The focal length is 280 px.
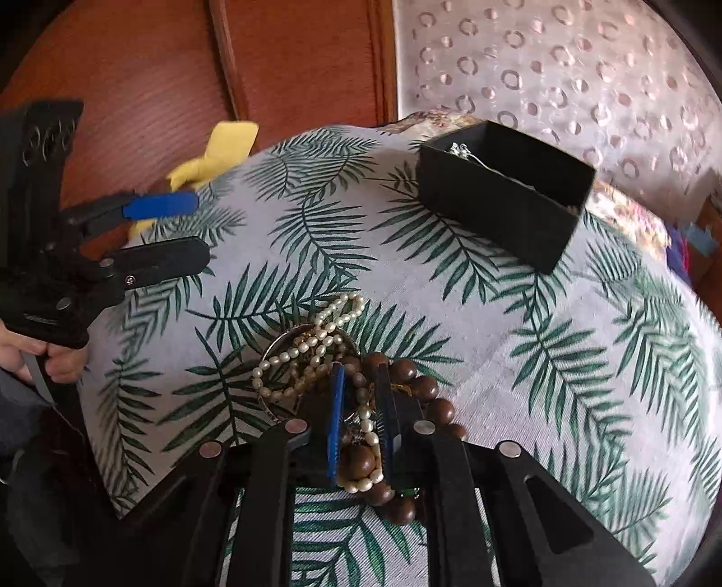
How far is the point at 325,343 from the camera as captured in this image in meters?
0.145

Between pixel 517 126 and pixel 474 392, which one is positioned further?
pixel 517 126

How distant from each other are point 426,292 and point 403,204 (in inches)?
3.82

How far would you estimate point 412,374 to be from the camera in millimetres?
127

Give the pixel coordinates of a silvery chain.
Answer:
(460, 151)

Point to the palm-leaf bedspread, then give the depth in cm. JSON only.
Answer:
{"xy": [564, 361], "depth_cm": 13.0}

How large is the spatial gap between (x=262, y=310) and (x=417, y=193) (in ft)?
0.553

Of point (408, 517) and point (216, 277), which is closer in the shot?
point (408, 517)

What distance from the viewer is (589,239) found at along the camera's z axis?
0.189 meters

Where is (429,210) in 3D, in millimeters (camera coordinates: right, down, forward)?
(59, -79, 220)

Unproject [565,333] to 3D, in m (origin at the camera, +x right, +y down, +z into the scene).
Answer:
(0.130, 0.019, 0.140)

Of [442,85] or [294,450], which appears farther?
[442,85]

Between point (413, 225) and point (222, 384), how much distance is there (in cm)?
17.6

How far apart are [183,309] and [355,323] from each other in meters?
0.132

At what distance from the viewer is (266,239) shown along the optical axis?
0.216 meters

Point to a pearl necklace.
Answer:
(311,343)

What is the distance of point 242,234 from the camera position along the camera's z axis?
226 mm

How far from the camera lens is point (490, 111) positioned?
4.766 ft

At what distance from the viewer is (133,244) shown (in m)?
0.249

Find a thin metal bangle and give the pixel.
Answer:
[270,348]

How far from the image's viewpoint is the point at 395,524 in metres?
0.090

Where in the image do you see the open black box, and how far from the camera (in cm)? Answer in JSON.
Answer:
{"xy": [501, 199], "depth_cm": 16.0}

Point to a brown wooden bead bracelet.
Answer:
[419,384]
